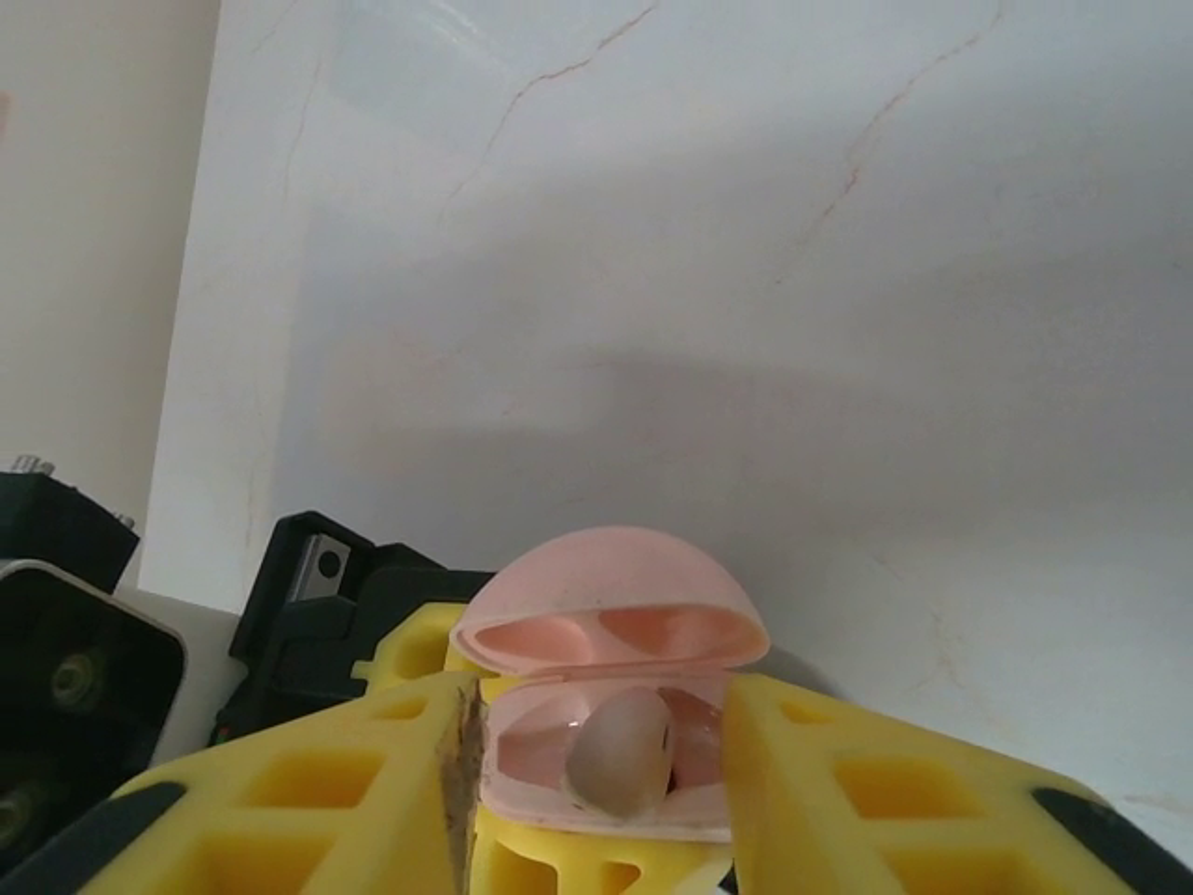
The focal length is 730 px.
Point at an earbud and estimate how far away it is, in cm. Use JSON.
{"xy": [616, 756], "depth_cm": 9.5}
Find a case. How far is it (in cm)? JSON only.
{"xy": [606, 597], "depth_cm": 10.0}
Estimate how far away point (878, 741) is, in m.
0.071
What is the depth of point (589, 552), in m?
0.107
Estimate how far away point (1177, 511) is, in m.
0.136
